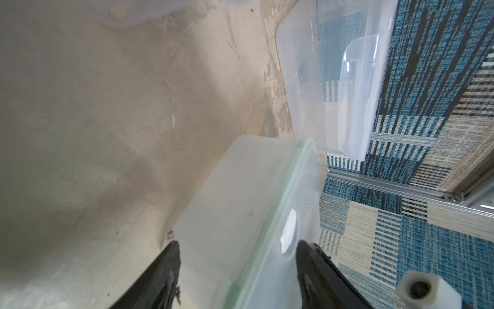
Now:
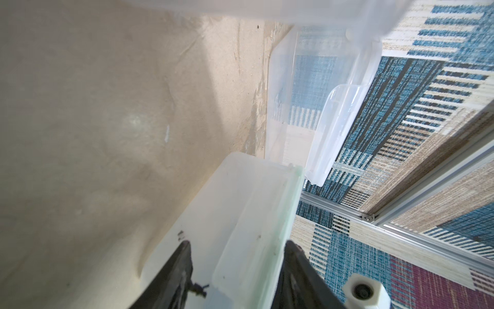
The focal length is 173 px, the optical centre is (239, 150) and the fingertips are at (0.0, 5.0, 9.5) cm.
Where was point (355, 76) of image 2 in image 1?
[369, 25]
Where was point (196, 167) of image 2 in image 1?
[209, 149]
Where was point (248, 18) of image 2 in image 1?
[236, 5]
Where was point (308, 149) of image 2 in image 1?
[337, 121]
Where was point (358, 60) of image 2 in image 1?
[371, 4]
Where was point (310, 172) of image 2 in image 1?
[344, 146]
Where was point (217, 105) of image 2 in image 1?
[220, 92]
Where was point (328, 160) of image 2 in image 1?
[363, 129]
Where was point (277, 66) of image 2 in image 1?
[289, 42]
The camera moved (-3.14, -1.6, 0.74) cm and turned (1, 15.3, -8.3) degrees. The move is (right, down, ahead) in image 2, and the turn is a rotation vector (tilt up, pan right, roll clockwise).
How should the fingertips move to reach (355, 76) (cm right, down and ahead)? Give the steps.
In image 1: (369, 25)
Lens distortion: small
Without the rotation = (369, 25) rotated by (-1, -15.3, 8.3) degrees = (320, 61)
Shift in x = 320 - 355 = -35 px
Pixels from centre = 320 - 239 = 81 px
Depth = (focal length * move right - pixels from centre * move ahead) / shift = (173 * (-3.14) - 81 * 0.74) / (-35) = (-543.22 - 59.94) / (-35) = -603.16 / (-35) = 17.2 cm
Right of the camera ~ 11.6 cm
Down from the camera ~ -6.9 cm
From the fingertips = (right, down, depth) - fingertips = (11.6, -6.9, 17.2) - (0.0, 5.0, 9.5) = (11.6, -11.9, 7.7) cm
Would closing now pinch that exact spot? no
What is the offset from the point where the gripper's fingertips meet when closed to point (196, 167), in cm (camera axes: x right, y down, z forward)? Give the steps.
In image 1: (209, 149)
Lens distortion: small
Without the rotation = (209, 149) rotated by (-1, -15.3, 8.3) degrees = (158, 144)
Shift in x = 158 - 196 = -38 px
Pixels from centre = 158 - 239 = -81 px
Depth = (focal length * move right - pixels from centre * move ahead) / shift = (173 * (-3.14) - (-81) * 0.74) / (-38) = (-543.22 - (-59.94)) / (-38) = -483.28 / (-38) = 12.7 cm
Right of the camera = (x - centre x) * depth / focal length = (196 - 239) * 12.7 / 173 = -3.2 cm
Down from the camera = (y - centre y) * depth / focal length = (167 - 150) * 12.7 / 173 = 1.2 cm
From the fingertips = (right, down, depth) - fingertips = (-3.2, 1.2, 12.7) - (0.0, 5.0, 9.5) = (-3.2, -3.8, 3.2) cm
Would closing now pinch that exact spot? no
